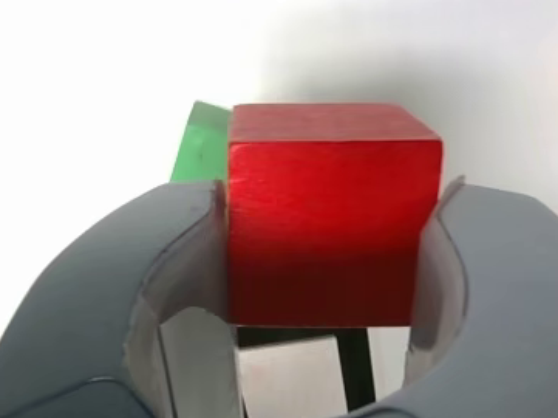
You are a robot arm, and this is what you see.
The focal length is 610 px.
Prompt: Which of the green cube at (200, 144) and the red cube at (331, 211) is at the greater distance from the camera?
Response: I think the green cube.

Prompt: Which of the point at (36, 19) and the point at (530, 381) is at the greater distance from the camera?
Response: I think the point at (36, 19).

Prompt: Which of the point at (279, 288) and the point at (285, 336) is at the greater distance from the camera?
Response: I think the point at (285, 336).

Prompt: Which of the point at (374, 277) and the point at (489, 378) is at the greater distance from the camera?
Response: I think the point at (374, 277).

Prompt: How far from the red cube at (331, 211) is the green cube at (200, 144)?
Response: ~6.0 in

Prompt: Give the depth of the point at (537, 0) relative to the camera.
Response: The camera is 10.8 in from the point at (537, 0).

Prompt: distance the point at (489, 378) and the point at (285, 336)
Response: Approximately 11.2 in.

